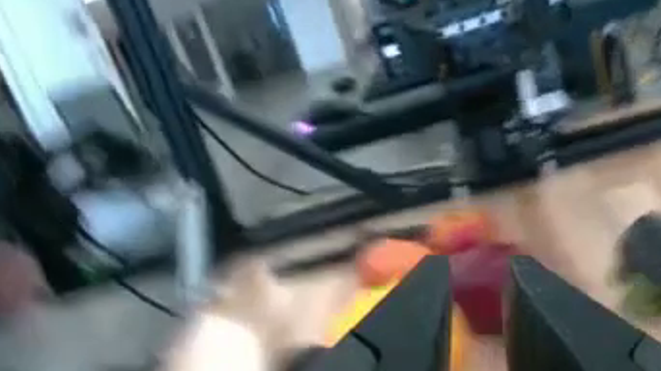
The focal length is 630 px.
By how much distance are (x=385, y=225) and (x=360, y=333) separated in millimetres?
664

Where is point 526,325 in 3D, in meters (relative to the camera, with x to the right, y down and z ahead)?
(0.027, 0.020, 0.085)

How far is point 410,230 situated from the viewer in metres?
0.68

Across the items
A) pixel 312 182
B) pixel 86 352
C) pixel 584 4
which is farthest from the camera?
pixel 584 4

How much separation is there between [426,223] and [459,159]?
121mm

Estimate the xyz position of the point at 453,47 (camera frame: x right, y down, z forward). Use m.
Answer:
(0.114, -0.128, 0.570)

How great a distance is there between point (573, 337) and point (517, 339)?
20 mm

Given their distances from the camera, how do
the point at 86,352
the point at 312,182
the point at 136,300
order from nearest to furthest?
the point at 86,352 < the point at 136,300 < the point at 312,182

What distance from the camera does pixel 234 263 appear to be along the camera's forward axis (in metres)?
0.80

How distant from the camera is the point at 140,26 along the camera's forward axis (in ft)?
2.49

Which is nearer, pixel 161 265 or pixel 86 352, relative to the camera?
pixel 86 352

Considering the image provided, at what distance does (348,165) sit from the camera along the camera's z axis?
78.0cm

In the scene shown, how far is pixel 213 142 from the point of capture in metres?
0.83

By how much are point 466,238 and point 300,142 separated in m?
0.33

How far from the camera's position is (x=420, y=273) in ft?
0.32

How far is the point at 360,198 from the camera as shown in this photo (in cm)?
81.6

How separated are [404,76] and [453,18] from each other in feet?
0.24

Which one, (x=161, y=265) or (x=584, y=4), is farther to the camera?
(x=584, y=4)

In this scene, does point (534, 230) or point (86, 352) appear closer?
point (534, 230)

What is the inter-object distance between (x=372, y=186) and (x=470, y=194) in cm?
12.2

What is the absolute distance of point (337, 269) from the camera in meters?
0.67

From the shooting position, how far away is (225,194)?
2.702ft

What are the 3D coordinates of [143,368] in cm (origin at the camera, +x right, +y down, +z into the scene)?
(-16.6, 16.6, 60.2)
